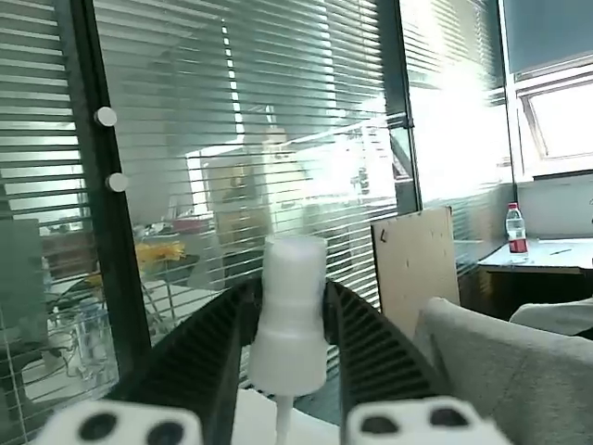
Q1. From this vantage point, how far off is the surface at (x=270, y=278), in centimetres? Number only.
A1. 13.1

